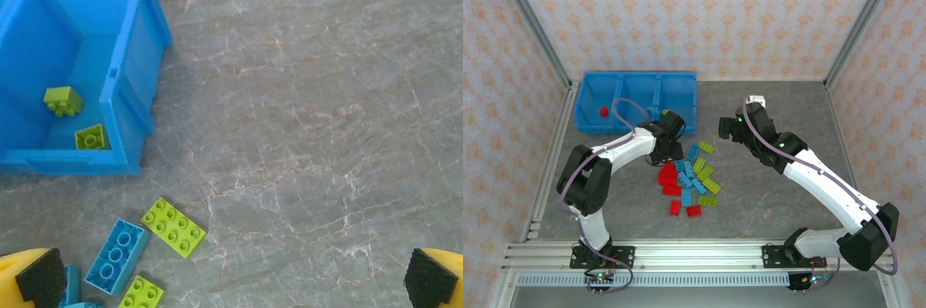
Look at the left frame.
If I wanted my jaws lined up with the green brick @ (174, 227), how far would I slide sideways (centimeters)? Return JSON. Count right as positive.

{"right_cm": -6.0}

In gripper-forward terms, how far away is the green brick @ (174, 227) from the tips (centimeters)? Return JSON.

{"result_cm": 20.7}

